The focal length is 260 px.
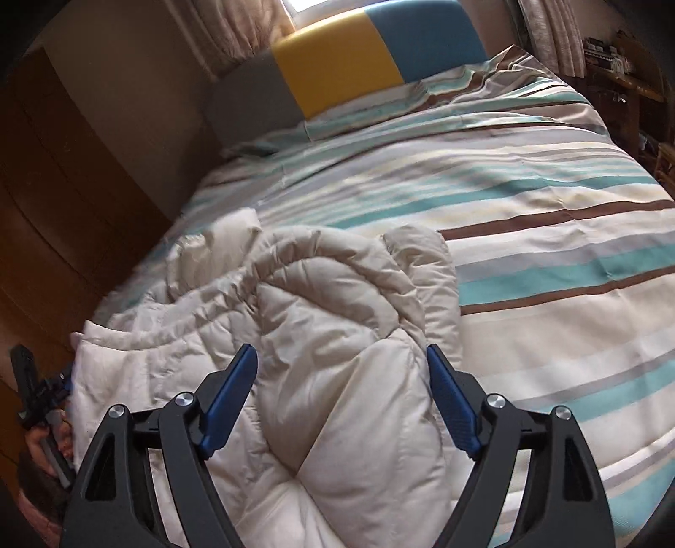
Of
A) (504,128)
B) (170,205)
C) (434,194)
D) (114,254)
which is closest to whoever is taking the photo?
(434,194)

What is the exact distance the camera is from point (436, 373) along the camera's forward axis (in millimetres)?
100

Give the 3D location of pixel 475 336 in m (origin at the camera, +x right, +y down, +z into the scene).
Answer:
(0.104, 0.040, 0.171)

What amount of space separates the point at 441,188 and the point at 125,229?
1765 mm

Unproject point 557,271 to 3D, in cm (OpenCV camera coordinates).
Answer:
(18.6, -1.0, 15.9)

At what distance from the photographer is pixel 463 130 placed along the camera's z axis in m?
0.41

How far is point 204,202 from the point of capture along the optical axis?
0.72 m

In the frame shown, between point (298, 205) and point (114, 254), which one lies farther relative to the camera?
point (114, 254)

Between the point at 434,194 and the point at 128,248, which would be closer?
the point at 434,194

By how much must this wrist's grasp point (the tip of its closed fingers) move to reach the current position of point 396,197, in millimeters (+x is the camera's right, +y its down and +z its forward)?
(73, -141, 172)

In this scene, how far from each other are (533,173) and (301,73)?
2.627 feet

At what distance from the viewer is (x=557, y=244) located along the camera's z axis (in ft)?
0.56

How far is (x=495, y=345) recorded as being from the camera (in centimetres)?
16.2

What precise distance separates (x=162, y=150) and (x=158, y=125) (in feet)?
0.54

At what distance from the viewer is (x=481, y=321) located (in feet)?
0.58

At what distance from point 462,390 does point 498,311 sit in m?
0.13

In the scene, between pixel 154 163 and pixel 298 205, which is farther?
pixel 154 163

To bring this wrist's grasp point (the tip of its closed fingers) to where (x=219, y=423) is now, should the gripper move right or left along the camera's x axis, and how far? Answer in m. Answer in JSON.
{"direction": "left", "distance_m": 0.039}

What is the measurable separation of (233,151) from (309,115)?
0.31m

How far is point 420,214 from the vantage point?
0.882ft

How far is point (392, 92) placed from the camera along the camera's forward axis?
66.9 cm

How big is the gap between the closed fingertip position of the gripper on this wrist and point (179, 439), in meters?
0.09

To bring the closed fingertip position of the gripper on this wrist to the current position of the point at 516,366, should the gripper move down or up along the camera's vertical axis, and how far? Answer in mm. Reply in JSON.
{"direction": "down", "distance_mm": 23}

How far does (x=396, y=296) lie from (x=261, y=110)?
927 millimetres

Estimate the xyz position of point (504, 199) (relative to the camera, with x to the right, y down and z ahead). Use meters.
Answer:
(0.181, -0.090, 0.227)

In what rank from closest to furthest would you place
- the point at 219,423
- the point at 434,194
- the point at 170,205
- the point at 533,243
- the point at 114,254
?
the point at 219,423
the point at 533,243
the point at 434,194
the point at 114,254
the point at 170,205

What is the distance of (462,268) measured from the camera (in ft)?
0.68
